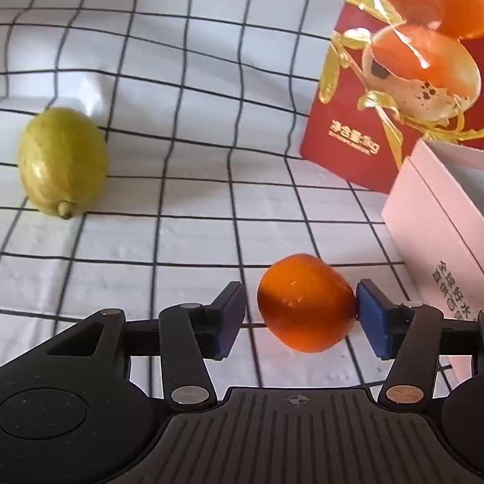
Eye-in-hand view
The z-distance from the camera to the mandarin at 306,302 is 12.9 centimetres.
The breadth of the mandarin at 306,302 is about 4.1 centimetres.
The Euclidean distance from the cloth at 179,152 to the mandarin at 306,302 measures 16.5 centimetres.
